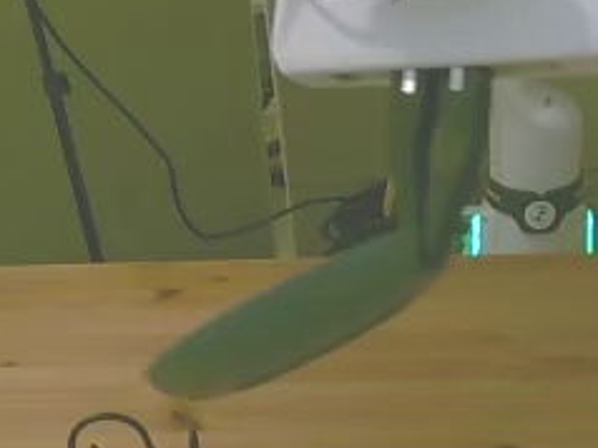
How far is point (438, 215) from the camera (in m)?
0.504
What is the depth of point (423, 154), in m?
0.493
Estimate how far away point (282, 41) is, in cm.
53.3
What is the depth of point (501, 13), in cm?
46.9
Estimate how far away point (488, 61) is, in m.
0.503
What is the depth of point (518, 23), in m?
0.464
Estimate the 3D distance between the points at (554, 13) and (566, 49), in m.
0.018
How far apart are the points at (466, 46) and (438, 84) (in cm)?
2.3
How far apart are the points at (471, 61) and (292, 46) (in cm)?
10.5
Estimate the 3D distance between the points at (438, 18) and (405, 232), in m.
0.107
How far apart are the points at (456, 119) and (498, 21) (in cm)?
5.2
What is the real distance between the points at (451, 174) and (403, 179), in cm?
2.6
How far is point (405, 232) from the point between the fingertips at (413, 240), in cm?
1.1
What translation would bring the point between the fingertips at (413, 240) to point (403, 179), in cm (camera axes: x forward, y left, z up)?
-0.7, 0.5, 3.0
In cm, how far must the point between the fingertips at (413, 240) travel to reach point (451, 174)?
3.9
